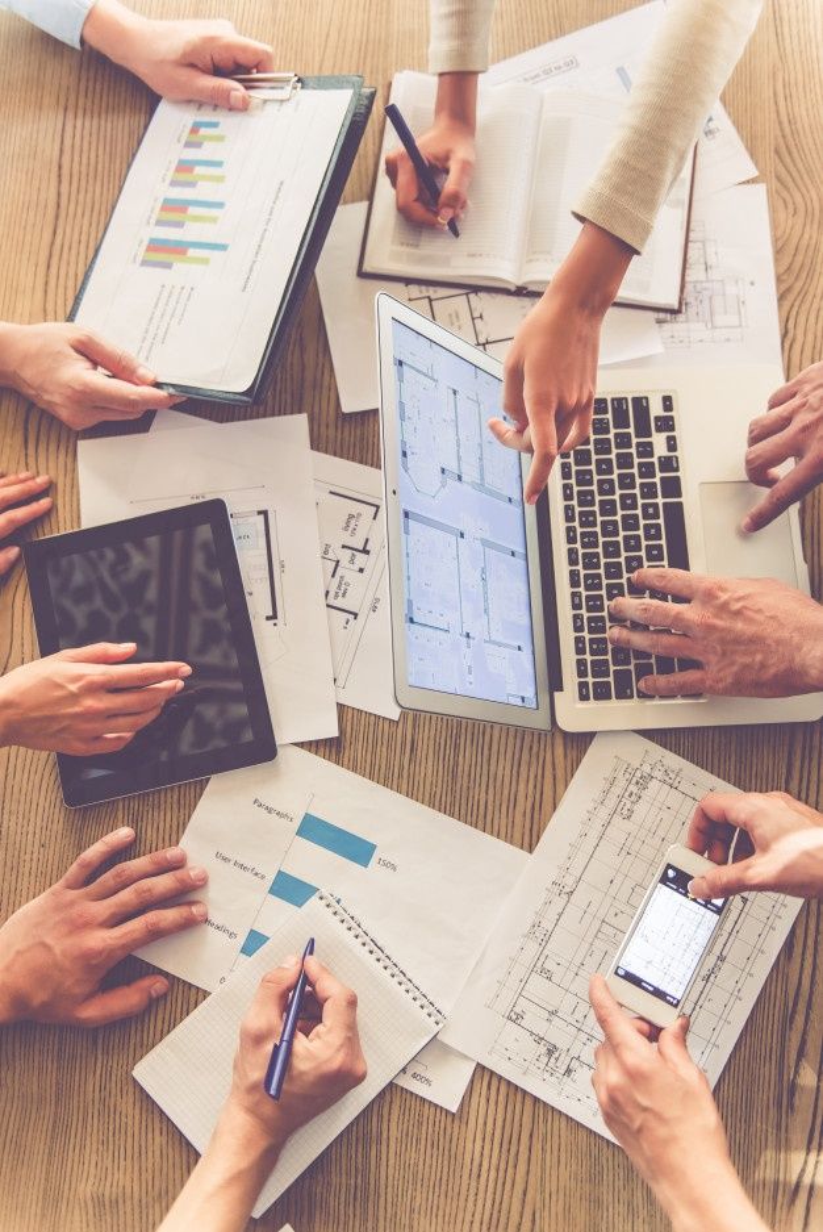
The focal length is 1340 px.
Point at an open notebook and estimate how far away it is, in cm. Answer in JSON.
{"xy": [519, 199], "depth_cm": 103.8}
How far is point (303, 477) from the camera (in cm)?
102.9
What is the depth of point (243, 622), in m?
1.002
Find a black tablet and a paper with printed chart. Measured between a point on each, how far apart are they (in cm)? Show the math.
Black tablet: at (166, 622), depth ≈ 100.0 cm
Paper with printed chart: at (592, 927), depth ≈ 97.0 cm
Gap in the image plane ≈ 38.4 cm
Depth gap = 100.0 - 97.0 = 3.0 cm
Total distance = √(gap in the image plane² + depth gap²) = √(38.4² + 3.0²) = 38.5 cm
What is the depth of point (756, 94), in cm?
105.6
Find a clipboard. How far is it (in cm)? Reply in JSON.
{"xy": [306, 239], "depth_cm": 98.9}
